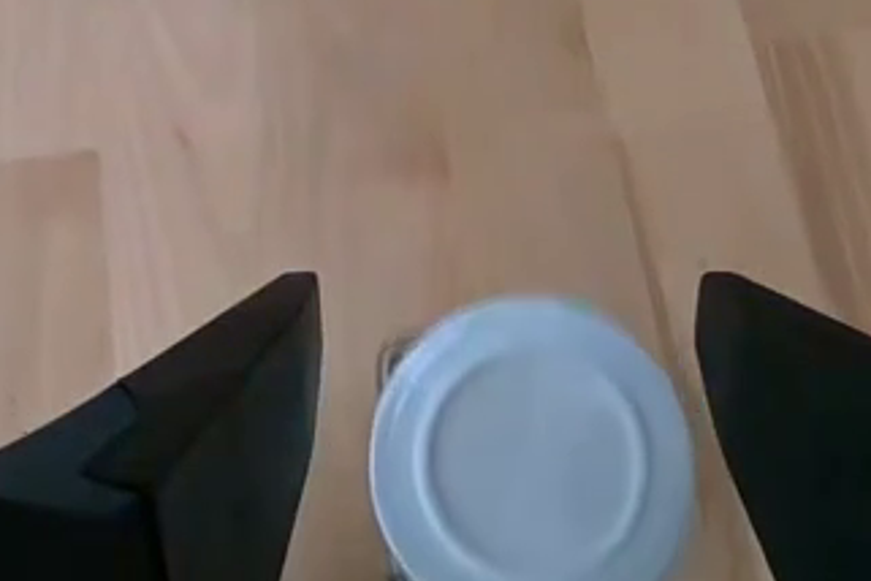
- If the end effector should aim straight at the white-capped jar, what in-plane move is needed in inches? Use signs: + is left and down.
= [-0.1, 0.9]
